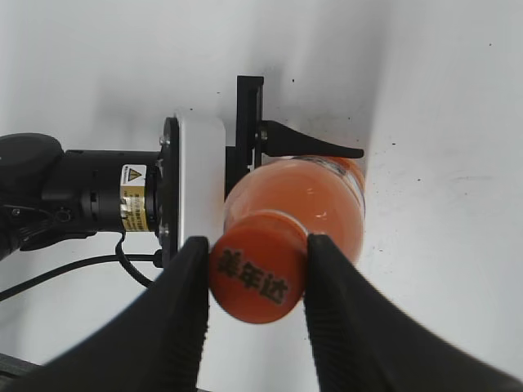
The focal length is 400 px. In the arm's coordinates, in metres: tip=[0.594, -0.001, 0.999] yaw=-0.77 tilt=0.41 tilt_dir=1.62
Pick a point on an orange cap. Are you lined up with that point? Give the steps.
Orange cap: at (258, 259)
Going straight down, the gripper lands at: (259, 265)
Offset right in the picture ≈ 0.002 m
Offset up in the picture ≈ 0.005 m
Picture right, in the arm's axes = (cos(yaw), sin(yaw)) = (cos(-0.77), sin(-0.77)) = (0.718, -0.696)
Picture up, in the arm's axes = (-sin(yaw), cos(yaw)) = (0.696, 0.718)
Move = offset right × picture right + offset up × picture up = 0.002 × (0.718, -0.696) + 0.005 × (0.696, 0.718) = (0.005, 0.002) m
New position = tip + move = (0.594, -0.001) + (0.005, 0.002) = (0.599, 0.001) m
Distance to move = √(0.005² + 0.002²) = 0.005 m
Lined up (within 0.02 m)? 0.005 < 0.02, so yes
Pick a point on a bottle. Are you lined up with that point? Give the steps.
Bottle: at (292, 198)
Going straight down, the gripper lands at: (259, 265)
Offset right in the picture ≈ 0.003 m
Offset up in the picture ≈ 0.014 m
Picture right, in the arm's axes = (cos(yaw), sin(yaw)) = (cos(-0.77), sin(-0.77)) = (0.718, -0.696)
Picture up, in the arm's axes = (-sin(yaw), cos(yaw)) = (0.696, 0.718)
Move = offset right × picture right + offset up × picture up = 0.003 × (0.718, -0.696) + 0.014 × (0.696, 0.718) = (0.012, 0.008) m
New position = tip + move = (0.594, -0.001) + (0.012, 0.008) = (0.606, 0.007) m
Distance to move = √(0.012² + 0.008²) = 0.014 m
Lined up (within 0.02 m)? 0.014 < 0.02, so yes
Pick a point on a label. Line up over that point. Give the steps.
Label: at (133, 214)
Going straight down, the gripper lands at: (259, 265)
Offset right in the picture ≈ -0.113 m
Offset up in the picture ≈ -0.015 m, after correcting for the viewing angle (in raw pixels, the point is above the landing spot)
Picture right, in the arm's axes = (cos(yaw), sin(yaw)) = (cos(-0.77), sin(-0.77)) = (0.718, -0.696)
Picture up, in the arm's axes = (-sin(yaw), cos(yaw)) = (0.696, 0.718)
Move = offset right × picture right + offset up × picture up = -0.113 × (0.718, -0.696) + (-0.015) × (0.696, 0.718) = (-0.092, 0.068) m
New position = tip + move = (0.594, -0.001) + (-0.092, 0.068) = (0.502, 0.067) m
Distance to move = √((-0.092)² + 0.068²) = 0.114 m
Lined up to begin with (within 0.02 m)? 0.114 ≥ 0.02, so no
